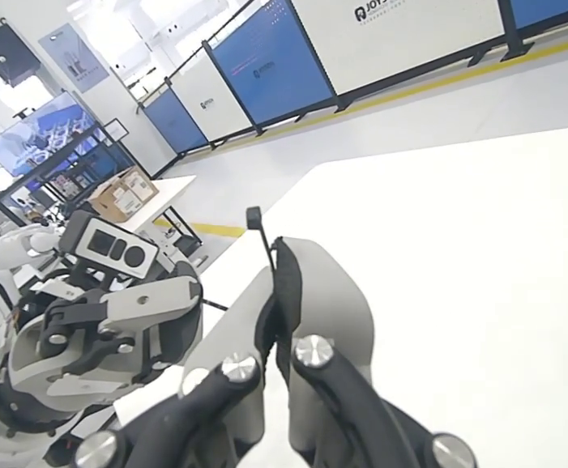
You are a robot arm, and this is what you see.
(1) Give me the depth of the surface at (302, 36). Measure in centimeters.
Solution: About 300.4 centimeters
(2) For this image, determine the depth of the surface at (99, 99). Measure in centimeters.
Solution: About 461.4 centimeters
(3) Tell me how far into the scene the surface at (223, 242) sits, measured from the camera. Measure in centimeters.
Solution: About 241.7 centimeters
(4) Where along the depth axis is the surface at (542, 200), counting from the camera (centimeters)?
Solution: About 37.0 centimeters
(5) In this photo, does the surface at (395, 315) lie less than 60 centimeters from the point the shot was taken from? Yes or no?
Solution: Yes
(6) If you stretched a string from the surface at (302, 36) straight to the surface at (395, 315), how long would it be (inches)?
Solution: About 121.6 inches
